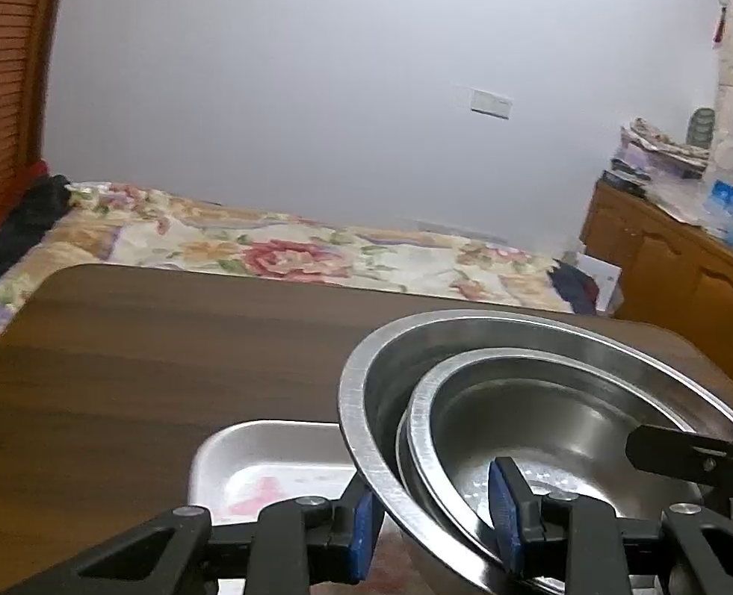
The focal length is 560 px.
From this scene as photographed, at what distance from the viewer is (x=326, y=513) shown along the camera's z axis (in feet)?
0.343

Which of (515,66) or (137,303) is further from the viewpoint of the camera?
(515,66)

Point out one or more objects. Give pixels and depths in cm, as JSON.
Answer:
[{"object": "floral bed", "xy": [302, 245], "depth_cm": 140.4}, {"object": "table", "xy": [152, 366], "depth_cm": 35.9}]

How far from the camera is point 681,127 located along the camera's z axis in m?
2.260

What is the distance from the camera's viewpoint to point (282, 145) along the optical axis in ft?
7.080

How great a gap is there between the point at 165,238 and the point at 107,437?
1.060 meters

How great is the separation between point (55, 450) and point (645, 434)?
291 mm

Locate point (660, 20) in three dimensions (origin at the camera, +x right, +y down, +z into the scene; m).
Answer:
(1.268, -1.301, 2.051)

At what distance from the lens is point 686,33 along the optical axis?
207.4 centimetres

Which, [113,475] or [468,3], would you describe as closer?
[113,475]

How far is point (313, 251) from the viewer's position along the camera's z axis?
1.381 meters

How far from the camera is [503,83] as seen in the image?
215.1cm

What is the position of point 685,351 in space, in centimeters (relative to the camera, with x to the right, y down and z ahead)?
(36.0, 5.7, 55.8)

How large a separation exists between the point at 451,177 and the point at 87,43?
1.634m

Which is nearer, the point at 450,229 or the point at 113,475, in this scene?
the point at 113,475

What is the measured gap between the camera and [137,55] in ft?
6.301

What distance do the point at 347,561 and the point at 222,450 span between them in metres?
0.172

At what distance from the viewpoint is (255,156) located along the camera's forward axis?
215.9 cm
